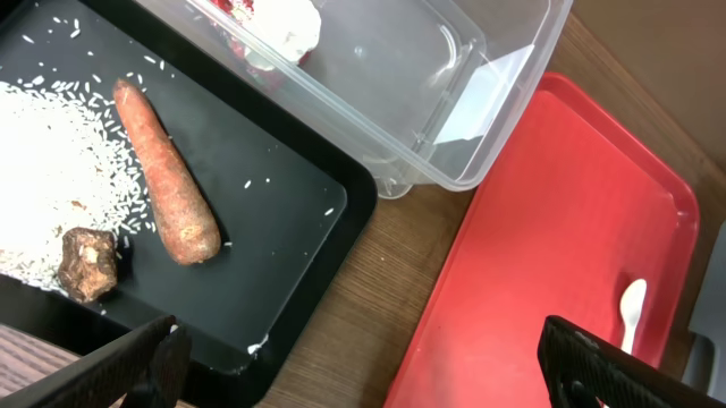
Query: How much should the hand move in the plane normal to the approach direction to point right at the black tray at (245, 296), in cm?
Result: left 8.6, down 10.8
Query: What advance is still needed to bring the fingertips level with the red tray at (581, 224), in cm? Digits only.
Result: 27.1
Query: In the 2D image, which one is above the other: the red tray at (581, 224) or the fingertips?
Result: the red tray at (581, 224)
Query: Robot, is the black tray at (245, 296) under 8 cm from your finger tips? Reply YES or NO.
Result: NO
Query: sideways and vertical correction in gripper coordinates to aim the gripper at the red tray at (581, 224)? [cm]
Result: right 23.3, down 11.9
